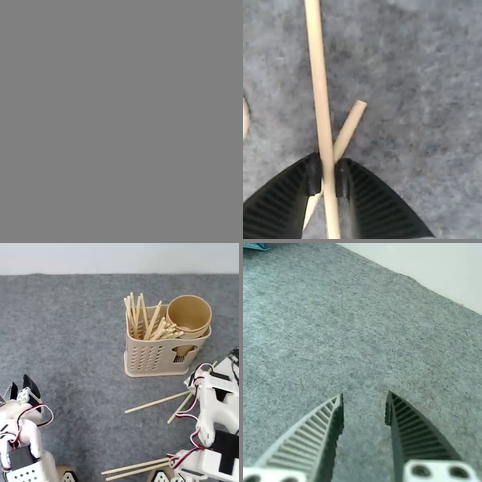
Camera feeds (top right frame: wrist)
Query: Taking depth into account, what's the distance between the point at column 376, row 70 and the long chopstick at column 317, row 64?
A. 9.8 inches
B. 1.0 inches
C. 4.6 inches
D. 2.1 inches
Result: B
Query: Taking depth into account, what's the distance between the point at column 444, row 225 and the point at column 345, row 68?
A. 3.2 inches
B. 6.5 inches
Result: A
Query: Taking depth into account, what's the distance between the point at column 325, row 142 and the point at column 477, row 186?
A. 3.9 inches
B. 2.7 inches
Result: B
Query: Taking depth into account, what's the distance between the point at column 385, row 35 and the point at column 357, row 219?
A. 1.8 inches
B. 4.4 inches
C. 1.2 inches
D. 2.8 inches
Result: D
Query: Say which is more distant from the camera: the point at column 357, row 219 or the point at column 325, row 142.
A. the point at column 325, row 142
B. the point at column 357, row 219
Result: A
Query: So how far away from us is the long chopstick at column 317, row 64 in this picture?
A. 17.3 inches
B. 4.4 inches
C. 34.2 inches
D. 8.7 inches
Result: B
Query: Estimate the distance between the camera and the point at column 385, row 35.
A. 4.3 inches
B. 2.1 inches
Result: A
Query: Range to the point at column 376, row 70?
A. 2.5 inches
B. 4.5 inches
Result: B
